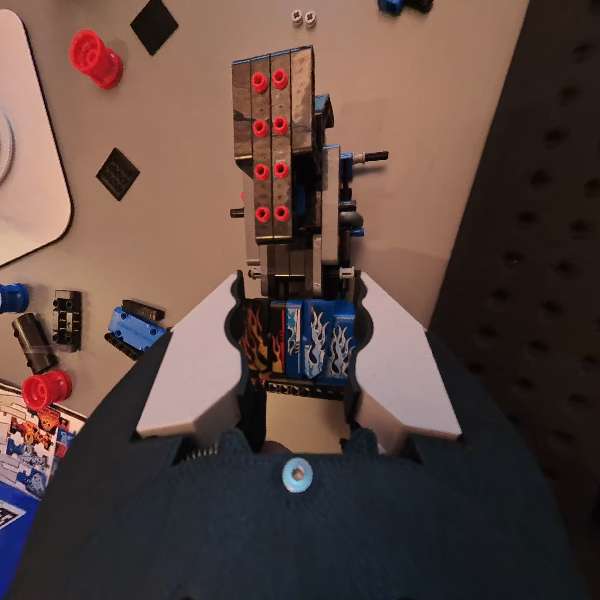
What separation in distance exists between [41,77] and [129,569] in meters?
0.38

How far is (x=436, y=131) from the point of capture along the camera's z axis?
16.0 cm

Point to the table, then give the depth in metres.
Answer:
[182,227], 0.206 metres

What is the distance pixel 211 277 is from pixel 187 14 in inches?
8.12

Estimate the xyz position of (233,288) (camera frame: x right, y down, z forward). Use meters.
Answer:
(-0.031, -0.005, 0.116)

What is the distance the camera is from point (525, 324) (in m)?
0.14

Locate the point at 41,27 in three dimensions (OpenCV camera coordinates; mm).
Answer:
(-238, -250, 231)

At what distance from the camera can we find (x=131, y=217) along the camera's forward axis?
21.6 cm

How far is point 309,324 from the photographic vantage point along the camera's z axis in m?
0.12

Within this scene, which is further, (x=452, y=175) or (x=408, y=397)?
(x=452, y=175)

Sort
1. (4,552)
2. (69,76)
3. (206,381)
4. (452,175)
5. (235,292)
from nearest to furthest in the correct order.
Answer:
1. (206,381)
2. (235,292)
3. (452,175)
4. (4,552)
5. (69,76)

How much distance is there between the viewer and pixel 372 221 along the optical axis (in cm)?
17.1

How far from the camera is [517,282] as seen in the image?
13.7cm

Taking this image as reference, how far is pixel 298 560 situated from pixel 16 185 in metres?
0.37

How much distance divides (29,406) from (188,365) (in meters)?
0.27

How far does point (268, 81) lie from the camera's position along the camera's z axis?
9.8cm

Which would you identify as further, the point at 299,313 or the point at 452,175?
the point at 452,175

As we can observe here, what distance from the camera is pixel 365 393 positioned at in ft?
0.23

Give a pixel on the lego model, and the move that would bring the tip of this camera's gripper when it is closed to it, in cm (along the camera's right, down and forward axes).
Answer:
(285,201), offset (-0.6, -2.3, -5.4)
